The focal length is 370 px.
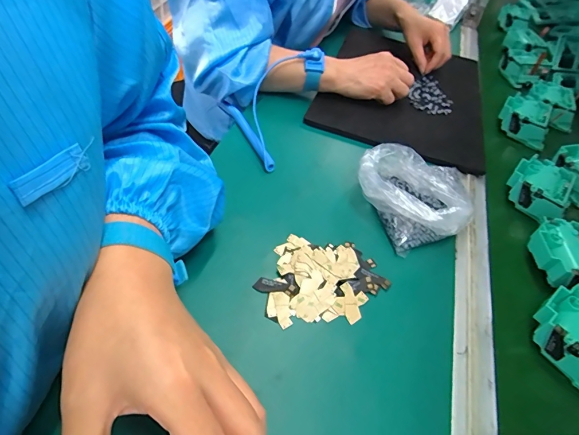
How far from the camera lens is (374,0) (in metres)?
0.725

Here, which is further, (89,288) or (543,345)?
(543,345)

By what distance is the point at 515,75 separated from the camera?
0.719 m

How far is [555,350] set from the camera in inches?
12.92

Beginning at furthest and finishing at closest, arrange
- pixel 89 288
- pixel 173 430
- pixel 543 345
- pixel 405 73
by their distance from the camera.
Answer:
1. pixel 405 73
2. pixel 543 345
3. pixel 89 288
4. pixel 173 430

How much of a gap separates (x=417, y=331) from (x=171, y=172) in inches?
9.98

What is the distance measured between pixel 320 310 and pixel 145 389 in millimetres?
178

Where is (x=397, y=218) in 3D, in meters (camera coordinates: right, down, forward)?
(0.116, 0.001, 0.402)

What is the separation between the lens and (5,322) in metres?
0.178

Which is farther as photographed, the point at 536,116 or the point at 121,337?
the point at 536,116

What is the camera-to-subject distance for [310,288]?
0.341 metres

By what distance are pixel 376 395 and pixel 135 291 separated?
20.4cm

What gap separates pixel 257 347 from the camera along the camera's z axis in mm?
305

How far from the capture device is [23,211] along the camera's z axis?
175mm

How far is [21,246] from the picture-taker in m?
0.177

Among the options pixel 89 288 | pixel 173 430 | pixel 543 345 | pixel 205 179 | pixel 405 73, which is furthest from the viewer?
pixel 405 73

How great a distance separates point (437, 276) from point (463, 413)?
12.8 cm

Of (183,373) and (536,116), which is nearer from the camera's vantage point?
(183,373)

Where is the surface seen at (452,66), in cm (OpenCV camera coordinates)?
(30.9, -28.5, 70.9)

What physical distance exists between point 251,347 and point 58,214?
178mm

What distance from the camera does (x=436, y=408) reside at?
0.297m

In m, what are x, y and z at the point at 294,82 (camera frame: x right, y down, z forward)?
(0.007, -0.191, 0.530)

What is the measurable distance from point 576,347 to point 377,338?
164 mm
